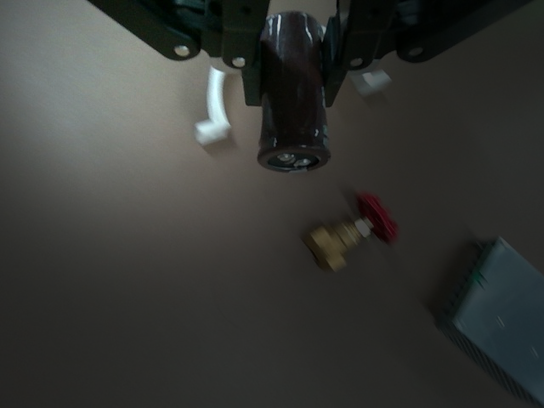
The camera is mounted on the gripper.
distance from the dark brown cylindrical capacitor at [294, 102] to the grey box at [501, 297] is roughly 286 mm
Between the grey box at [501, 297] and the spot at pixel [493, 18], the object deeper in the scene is the grey box at [501, 297].
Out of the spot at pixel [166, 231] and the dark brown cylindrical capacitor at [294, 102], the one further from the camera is the spot at pixel [166, 231].
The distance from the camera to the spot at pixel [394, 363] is 300 mm.
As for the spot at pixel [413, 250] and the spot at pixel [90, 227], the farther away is the spot at pixel [413, 250].
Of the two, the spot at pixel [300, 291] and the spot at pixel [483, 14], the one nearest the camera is the spot at pixel [483, 14].
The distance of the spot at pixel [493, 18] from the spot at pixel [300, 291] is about 245 mm.
